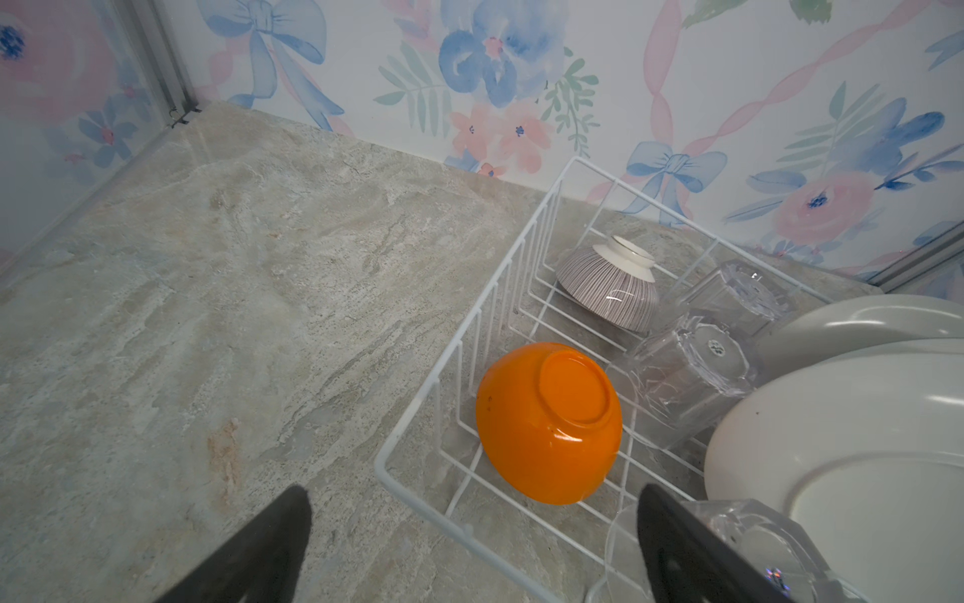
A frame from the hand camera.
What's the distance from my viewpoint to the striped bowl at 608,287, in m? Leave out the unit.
0.333
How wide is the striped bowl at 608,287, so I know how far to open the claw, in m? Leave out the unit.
0.096
